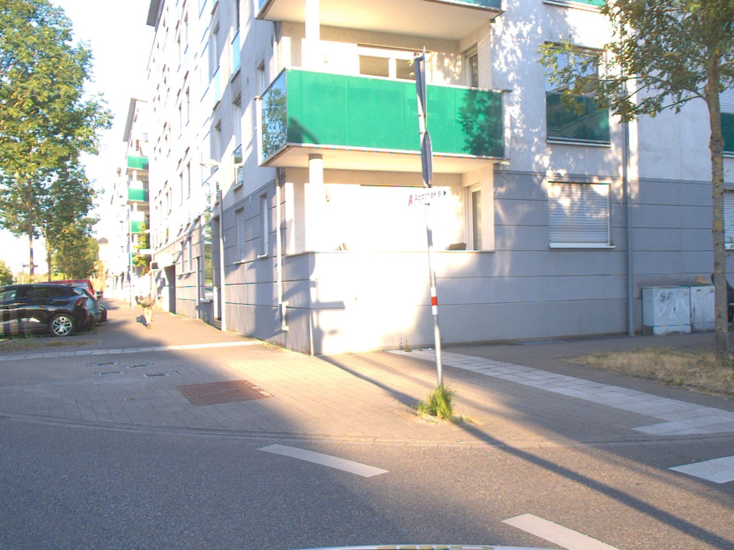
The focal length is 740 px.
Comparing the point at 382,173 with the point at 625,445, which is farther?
the point at 382,173

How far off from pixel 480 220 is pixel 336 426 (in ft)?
31.2

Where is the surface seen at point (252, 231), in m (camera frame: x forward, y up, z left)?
(18.28, 1.01, 2.80)

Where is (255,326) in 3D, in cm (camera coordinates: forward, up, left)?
(1811, -119, 271)

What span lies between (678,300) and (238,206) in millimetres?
11211

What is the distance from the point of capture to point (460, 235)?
16.1 meters

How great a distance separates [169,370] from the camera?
40.3 ft

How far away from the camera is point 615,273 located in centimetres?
1603

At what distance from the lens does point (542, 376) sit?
1016 cm

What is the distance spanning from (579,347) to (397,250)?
3.72m

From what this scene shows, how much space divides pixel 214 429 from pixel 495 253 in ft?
27.8

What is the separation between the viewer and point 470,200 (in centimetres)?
1611

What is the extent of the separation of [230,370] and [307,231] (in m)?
4.05

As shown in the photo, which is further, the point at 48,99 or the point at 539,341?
the point at 48,99

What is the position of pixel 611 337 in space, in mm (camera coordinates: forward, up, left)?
(15508, -1251, -5175)

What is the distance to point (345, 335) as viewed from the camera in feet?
44.1

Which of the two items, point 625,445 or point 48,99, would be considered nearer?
point 625,445

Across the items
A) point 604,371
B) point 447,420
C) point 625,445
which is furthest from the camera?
point 604,371

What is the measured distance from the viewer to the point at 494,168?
14.9 m

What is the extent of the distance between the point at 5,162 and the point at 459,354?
12.8m

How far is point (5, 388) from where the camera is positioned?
10985mm

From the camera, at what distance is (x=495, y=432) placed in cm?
709

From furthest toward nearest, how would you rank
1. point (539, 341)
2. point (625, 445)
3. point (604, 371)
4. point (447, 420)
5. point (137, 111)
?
point (137, 111)
point (539, 341)
point (604, 371)
point (447, 420)
point (625, 445)
